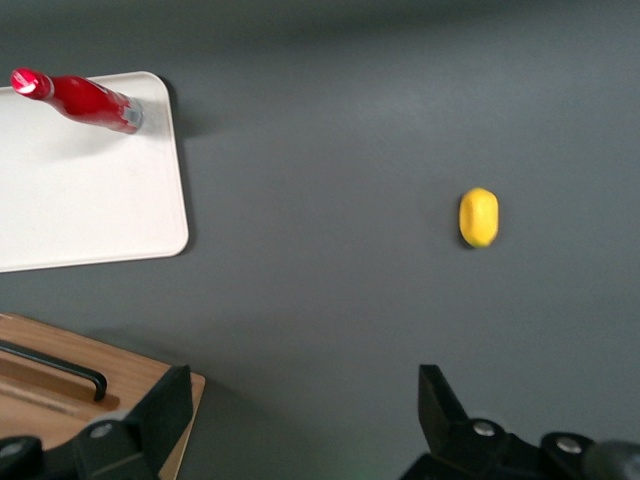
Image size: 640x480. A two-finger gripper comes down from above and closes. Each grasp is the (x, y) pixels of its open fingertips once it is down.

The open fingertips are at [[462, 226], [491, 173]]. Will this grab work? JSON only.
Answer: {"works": false, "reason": "finger_hits_object"}

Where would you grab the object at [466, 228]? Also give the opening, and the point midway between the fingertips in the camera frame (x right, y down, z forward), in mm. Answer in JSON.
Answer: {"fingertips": [[453, 217], [499, 216]], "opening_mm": 64, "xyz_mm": [210, -33, 533]}

